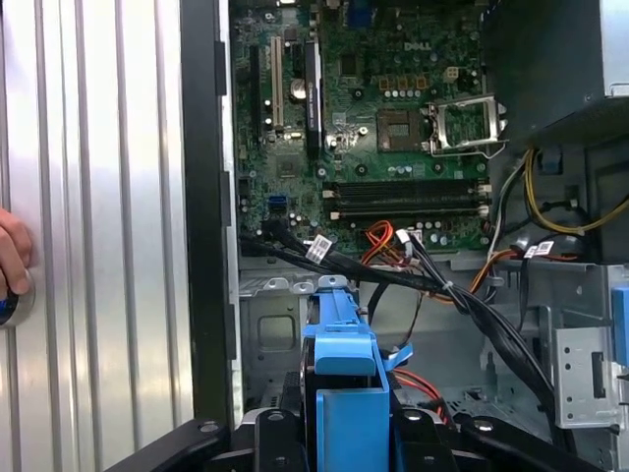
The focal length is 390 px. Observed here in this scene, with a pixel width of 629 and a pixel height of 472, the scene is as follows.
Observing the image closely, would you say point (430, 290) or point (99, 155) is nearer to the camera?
point (430, 290)

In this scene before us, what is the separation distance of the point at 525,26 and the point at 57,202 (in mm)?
462

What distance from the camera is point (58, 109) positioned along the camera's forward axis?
1.279ft

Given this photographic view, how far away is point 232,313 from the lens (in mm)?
223

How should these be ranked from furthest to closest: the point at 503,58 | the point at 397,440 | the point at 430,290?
the point at 503,58, the point at 430,290, the point at 397,440

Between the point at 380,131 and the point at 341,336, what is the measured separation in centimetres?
29.5

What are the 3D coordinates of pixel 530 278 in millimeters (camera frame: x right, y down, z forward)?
(178, 31, 316)

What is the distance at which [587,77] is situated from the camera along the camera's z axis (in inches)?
10.13

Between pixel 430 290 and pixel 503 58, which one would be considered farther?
pixel 503 58

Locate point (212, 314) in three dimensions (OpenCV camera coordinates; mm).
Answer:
(-55, 41, 217)

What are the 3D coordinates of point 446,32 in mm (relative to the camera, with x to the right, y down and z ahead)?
(134, -206, 384)

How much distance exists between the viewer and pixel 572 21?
26.9cm

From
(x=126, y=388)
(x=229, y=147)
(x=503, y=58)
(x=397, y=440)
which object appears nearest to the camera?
(x=397, y=440)

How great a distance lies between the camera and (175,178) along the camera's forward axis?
0.40 m

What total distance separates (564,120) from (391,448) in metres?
0.28

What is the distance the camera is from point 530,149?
37.2cm

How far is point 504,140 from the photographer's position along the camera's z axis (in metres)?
0.36

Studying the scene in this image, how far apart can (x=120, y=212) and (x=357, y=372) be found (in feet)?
1.15

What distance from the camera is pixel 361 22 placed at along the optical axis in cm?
37.9

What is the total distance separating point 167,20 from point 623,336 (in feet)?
1.54

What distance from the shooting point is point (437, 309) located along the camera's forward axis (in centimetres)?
39.7

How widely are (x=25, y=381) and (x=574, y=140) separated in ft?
1.88

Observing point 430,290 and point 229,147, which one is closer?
point 229,147
